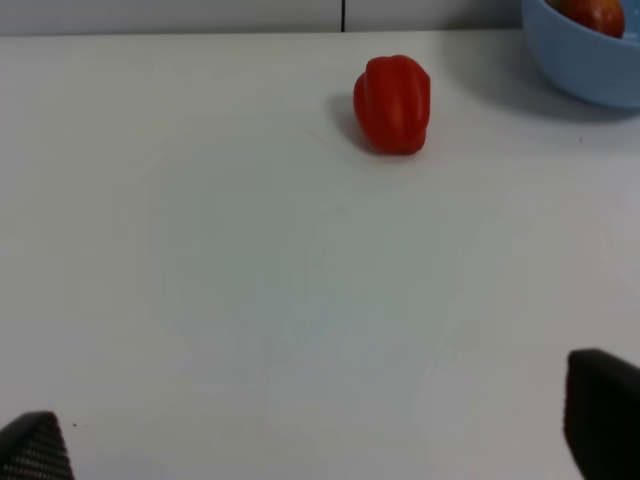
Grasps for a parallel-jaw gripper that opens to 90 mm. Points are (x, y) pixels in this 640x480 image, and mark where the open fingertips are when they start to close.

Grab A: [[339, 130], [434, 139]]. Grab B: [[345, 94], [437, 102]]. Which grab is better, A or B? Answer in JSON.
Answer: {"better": "B", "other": "slips"}

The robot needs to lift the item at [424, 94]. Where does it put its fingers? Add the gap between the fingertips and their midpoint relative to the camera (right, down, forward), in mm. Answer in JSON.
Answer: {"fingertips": [[345, 108], [441, 93]], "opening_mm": 89, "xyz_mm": [67, -121, 545]}

